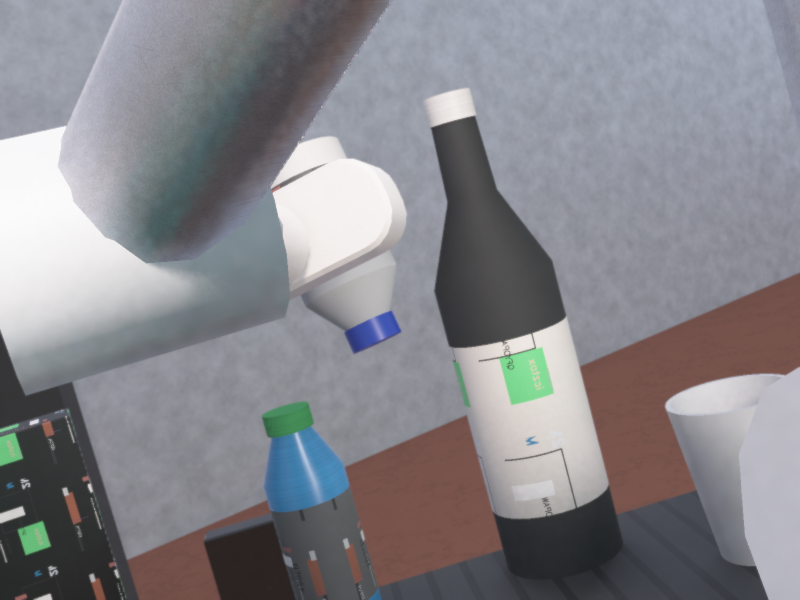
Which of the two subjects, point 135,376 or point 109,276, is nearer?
point 109,276

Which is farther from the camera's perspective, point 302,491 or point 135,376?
point 135,376

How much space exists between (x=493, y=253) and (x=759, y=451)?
1.346 ft

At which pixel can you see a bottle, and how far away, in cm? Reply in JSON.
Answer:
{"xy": [516, 366], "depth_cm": 59.2}

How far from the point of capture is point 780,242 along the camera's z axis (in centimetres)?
471.9

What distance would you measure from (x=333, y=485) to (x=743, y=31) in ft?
15.032

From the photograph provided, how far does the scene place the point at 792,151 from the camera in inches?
188.94

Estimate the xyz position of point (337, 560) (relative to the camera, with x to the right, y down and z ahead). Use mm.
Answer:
(-38, 158, 603)

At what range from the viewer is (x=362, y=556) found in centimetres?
61.6

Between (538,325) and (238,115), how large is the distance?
1.168 ft

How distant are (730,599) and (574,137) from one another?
3687mm

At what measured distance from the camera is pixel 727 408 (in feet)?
1.960

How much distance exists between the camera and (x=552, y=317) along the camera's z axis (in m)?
0.600

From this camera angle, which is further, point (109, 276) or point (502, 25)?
point (502, 25)

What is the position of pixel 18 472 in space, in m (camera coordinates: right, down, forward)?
(-0.216, 0.098, 0.566)

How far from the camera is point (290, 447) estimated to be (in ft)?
1.983

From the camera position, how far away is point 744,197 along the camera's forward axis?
460.2 cm

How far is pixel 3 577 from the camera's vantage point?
0.563m
